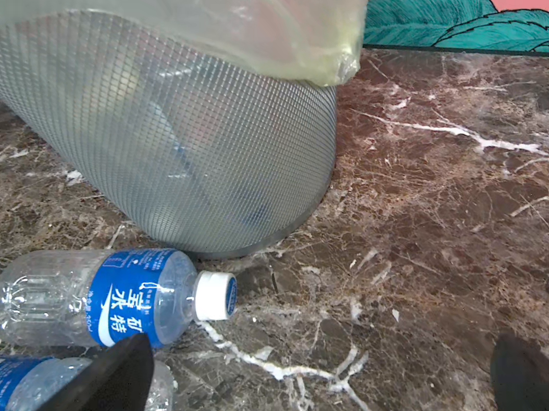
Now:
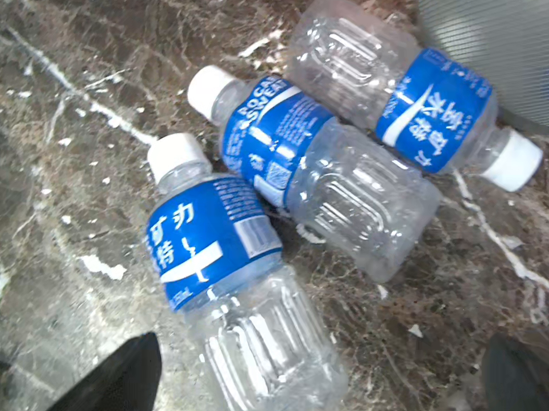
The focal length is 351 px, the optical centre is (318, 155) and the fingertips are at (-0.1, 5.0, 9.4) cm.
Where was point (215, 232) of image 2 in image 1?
out of view
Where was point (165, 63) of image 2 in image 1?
out of view
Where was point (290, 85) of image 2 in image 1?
out of view
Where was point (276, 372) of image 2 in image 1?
out of view
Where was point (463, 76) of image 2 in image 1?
[137, 262]
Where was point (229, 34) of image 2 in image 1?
out of view
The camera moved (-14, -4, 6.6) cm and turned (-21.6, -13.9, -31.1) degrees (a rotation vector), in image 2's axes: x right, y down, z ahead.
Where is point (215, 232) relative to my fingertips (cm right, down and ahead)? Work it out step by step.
Same point in image 1: out of view, so can't triangulate
Depth by eye ~ 17.2 cm
Right of the camera ~ -5.0 cm
Down from the camera ~ 3.5 cm
From the fingertips = (right, down, depth) - fingertips = (-5.0, 3.5, 17.2) - (-0.1, 5.0, 9.4) = (-4.9, -1.5, 7.8) cm
Between the fingers? no
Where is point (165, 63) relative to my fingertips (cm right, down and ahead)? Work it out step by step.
Same point in image 1: out of view, so can't triangulate
Depth by eye ~ 27.7 cm
Right of the camera ~ -12.0 cm
Down from the camera ~ -6.8 cm
From the fingertips = (right, down, depth) - fingertips = (-12.0, -6.8, 27.7) - (-0.1, 5.0, 9.4) = (-11.9, -11.8, 18.3) cm
Between the fingers? no
